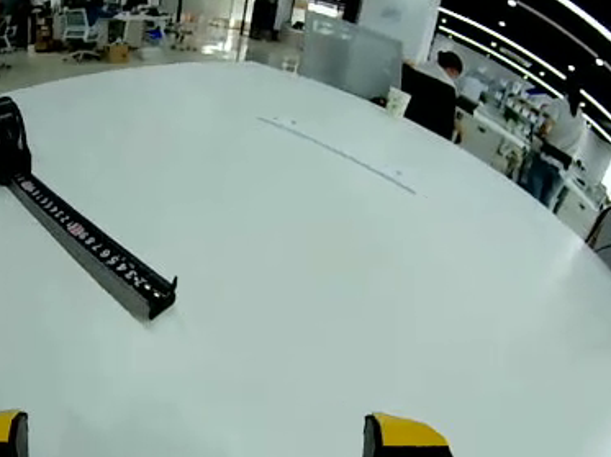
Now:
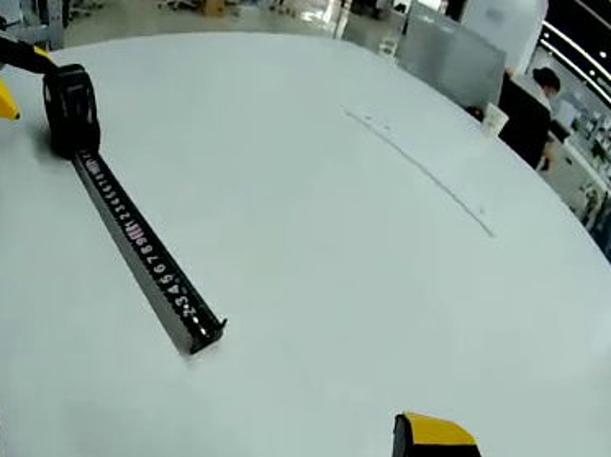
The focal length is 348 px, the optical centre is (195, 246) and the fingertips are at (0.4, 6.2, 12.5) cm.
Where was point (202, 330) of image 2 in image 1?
[156, 294]
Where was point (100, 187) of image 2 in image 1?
[38, 200]
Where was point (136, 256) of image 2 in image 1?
[81, 248]
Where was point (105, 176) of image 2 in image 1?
[41, 191]
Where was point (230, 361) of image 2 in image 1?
[187, 320]
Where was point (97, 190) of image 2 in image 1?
[35, 204]
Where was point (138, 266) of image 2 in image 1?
[84, 255]
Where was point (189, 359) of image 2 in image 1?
[148, 324]
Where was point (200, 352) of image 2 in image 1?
[158, 317]
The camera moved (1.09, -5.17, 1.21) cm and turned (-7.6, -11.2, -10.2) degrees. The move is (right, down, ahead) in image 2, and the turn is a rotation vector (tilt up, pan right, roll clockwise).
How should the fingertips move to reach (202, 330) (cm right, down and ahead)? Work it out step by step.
Match in image 1: (156, 294)
Lens distortion: small
Without the rotation = (156, 294) rotated by (7.6, 11.2, 10.2) degrees = (220, 246)
Parallax in y = 246 - 330 = -84 px
Pixels from centre = 246 - 246 = 0 px
Depth = (focal length * move down - pixels from centre * move ahead) / parallax = (348 * (-5.17) - 0 * 1.21) / (-84) = (-1799.16 - 0) / (-84) = -1799.16 / (-84) = 21.4 cm
Right of the camera: about 0.5 cm
Down from the camera: about 5.3 cm
Offset = (right, down, depth) - fingertips = (0.5, 5.3, 21.4) - (0.4, 6.2, 12.5) = (0.1, -0.9, 8.9) cm
Between the fingers? no
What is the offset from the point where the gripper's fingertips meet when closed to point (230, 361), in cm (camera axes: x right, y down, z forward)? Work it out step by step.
Match in image 1: (187, 320)
Lens distortion: small
Without the rotation = (187, 320) rotated by (7.6, 11.2, 10.2) degrees = (246, 277)
Parallax in y = 277 - 361 = -84 px
Pixels from centre = 277 - 246 = 31 px
Depth = (focal length * move down - pixels from centre * move ahead) / parallax = (348 * (-5.17) - 31 * 1.21) / (-84) = (-1799.16 - 37.51) / (-84) = -1836.67 / (-84) = 21.9 cm
Right of the camera: about 2.3 cm
Down from the camera: about 7.5 cm
Offset = (right, down, depth) - fingertips = (2.3, 7.5, 21.9) - (0.4, 6.2, 12.5) = (1.9, 1.3, 9.4) cm
Between the fingers? no
